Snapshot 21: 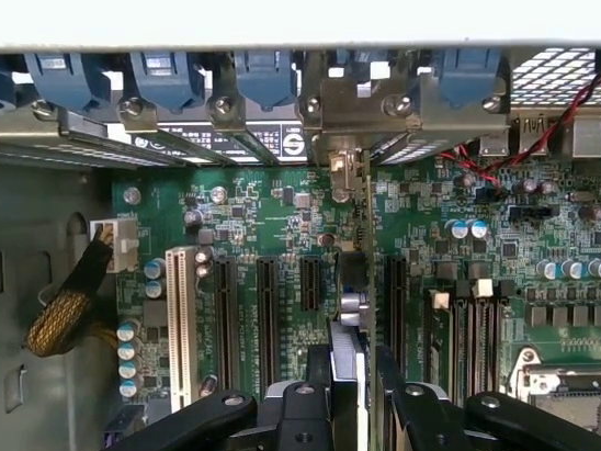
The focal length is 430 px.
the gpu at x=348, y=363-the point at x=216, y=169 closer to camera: the gpu at x=348, y=363
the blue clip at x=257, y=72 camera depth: 8.4 cm
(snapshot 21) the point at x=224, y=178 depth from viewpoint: 20.9 cm
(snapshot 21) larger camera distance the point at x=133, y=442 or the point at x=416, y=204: the point at x=416, y=204
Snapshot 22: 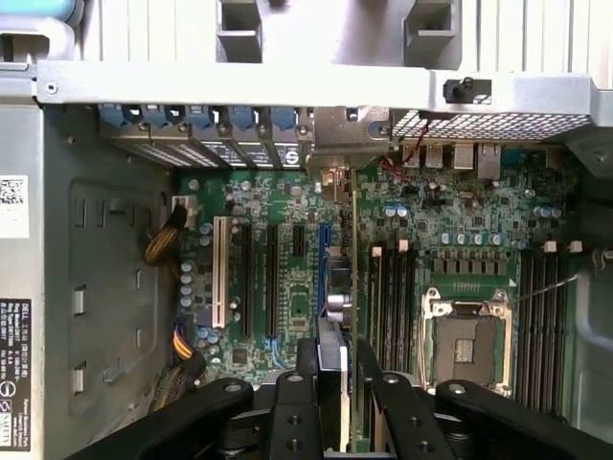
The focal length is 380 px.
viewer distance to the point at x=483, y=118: 21.7 cm
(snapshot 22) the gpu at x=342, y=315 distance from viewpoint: 14.5 cm
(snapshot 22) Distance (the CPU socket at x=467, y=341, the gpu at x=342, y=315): 20.5 cm
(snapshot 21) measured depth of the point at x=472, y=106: 9.6 cm
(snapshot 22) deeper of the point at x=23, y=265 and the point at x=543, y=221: the point at x=543, y=221
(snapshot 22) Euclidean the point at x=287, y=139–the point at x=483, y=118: 11.5 cm
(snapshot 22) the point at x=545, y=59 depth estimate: 32.1 cm
